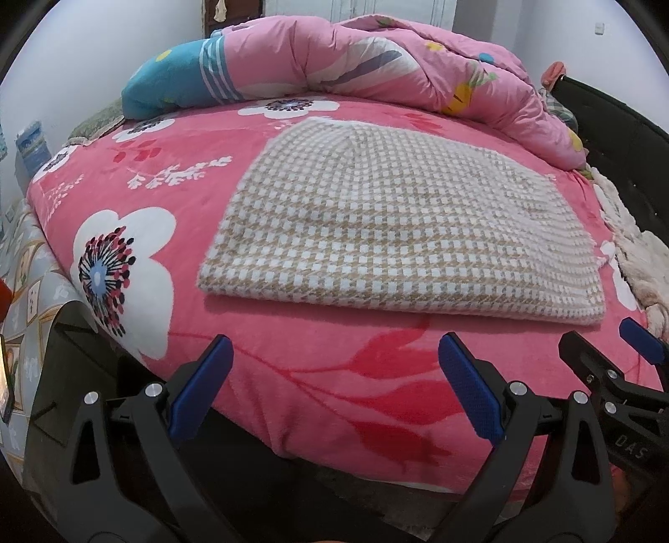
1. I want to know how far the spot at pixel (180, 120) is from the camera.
52.0 cm
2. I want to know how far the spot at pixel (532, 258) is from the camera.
19.4 cm
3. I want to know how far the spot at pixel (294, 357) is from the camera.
17.8 cm
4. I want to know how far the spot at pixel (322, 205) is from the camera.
22.7 cm
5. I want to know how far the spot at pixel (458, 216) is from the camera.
21.6 cm
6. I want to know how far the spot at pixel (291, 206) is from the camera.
22.5 cm
